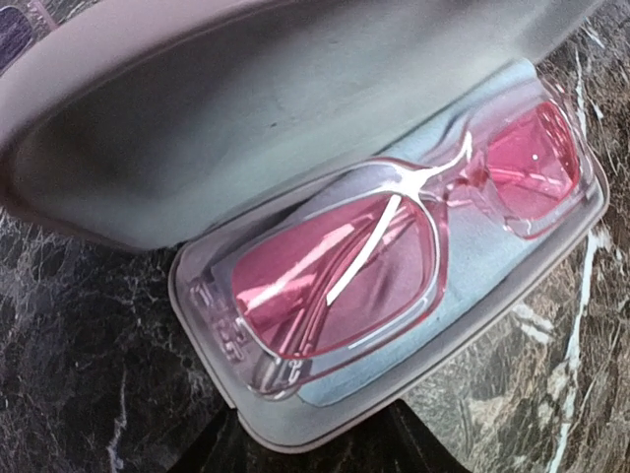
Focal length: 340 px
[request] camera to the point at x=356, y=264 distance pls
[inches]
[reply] 3.5
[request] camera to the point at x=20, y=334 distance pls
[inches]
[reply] 3.9
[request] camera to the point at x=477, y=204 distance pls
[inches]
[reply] 3.8
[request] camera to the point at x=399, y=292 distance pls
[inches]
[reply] 3.6
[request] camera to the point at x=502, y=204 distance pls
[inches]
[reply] 3.8
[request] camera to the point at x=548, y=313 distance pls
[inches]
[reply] 4.1
